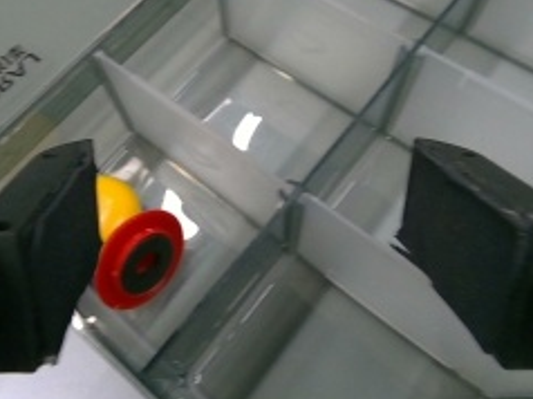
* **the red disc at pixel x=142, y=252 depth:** 0.122 meters.
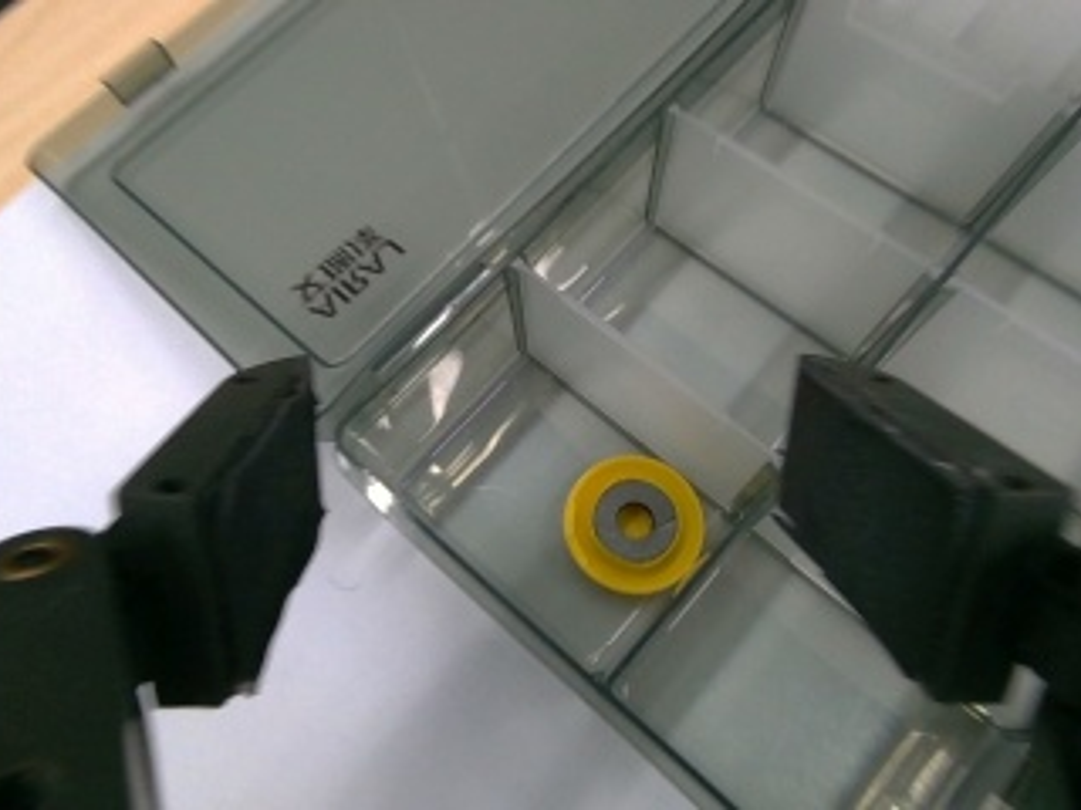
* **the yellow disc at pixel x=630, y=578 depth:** 0.153 meters.
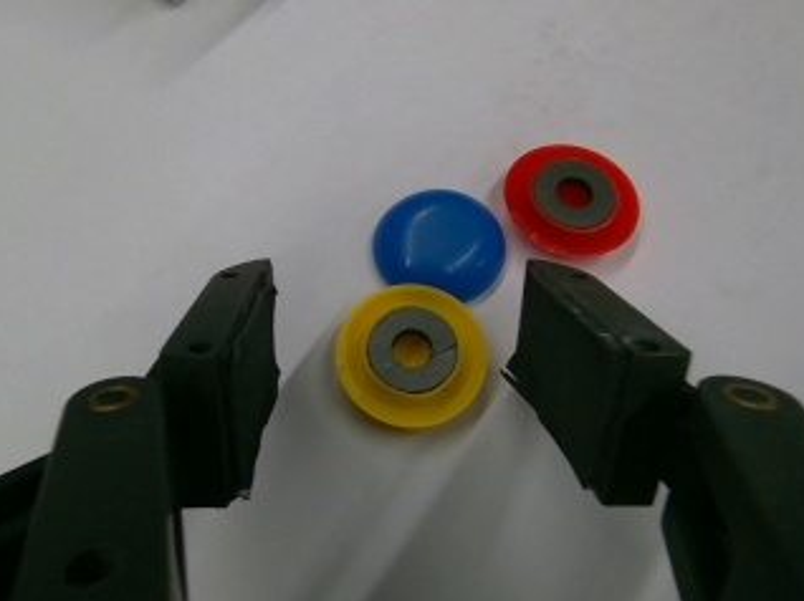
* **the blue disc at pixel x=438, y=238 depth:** 0.119 meters.
